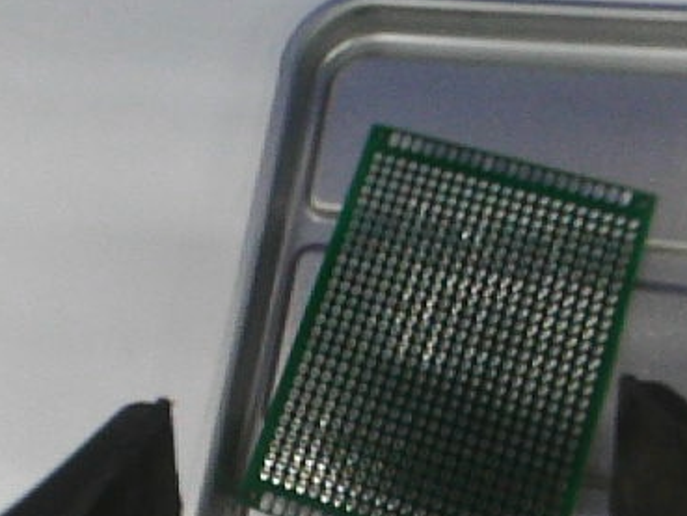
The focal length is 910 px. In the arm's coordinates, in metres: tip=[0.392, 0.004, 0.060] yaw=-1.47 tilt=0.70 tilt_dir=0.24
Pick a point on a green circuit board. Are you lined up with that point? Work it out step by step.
Green circuit board: at (425, 440)
Where the gripper would land if lowered vertically: (433, 482)
Offset right in the picture ~ -0.001 m
Offset up in the picture ~ 0.007 m
Picture right, in the arm's axes = (cos(yaw), sin(yaw)) = (cos(-1.47), sin(-1.47)) = (0.101, -0.995)
Picture up, in the arm's axes = (-sin(yaw), cos(yaw)) = (0.995, 0.101)
Move = offset right * picture right + offset up * picture up = -0.001 * (0.101, -0.995) + 0.007 * (0.995, 0.101) = (0.007, 0.002) m
Goal = tip + move = (0.392, 0.004) + (0.007, 0.002) = (0.399, 0.006) m
Distance to move = sqrt(0.007**2 + 0.002**2) = 0.007 m
Lined up (within 0.02 m)? 0.007 < 0.02, so yes
